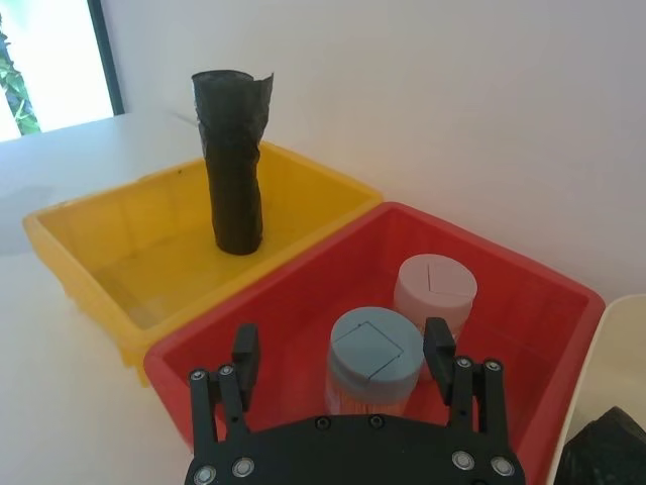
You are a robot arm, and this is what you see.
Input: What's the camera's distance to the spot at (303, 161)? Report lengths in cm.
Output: 40.7
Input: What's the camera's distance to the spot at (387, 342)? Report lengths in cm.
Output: 20.8
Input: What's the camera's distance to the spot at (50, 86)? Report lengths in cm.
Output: 130.5
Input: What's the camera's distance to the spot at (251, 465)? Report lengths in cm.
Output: 10.0
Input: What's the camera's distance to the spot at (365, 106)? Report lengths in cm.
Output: 41.5
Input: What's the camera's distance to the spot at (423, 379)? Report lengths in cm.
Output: 28.4
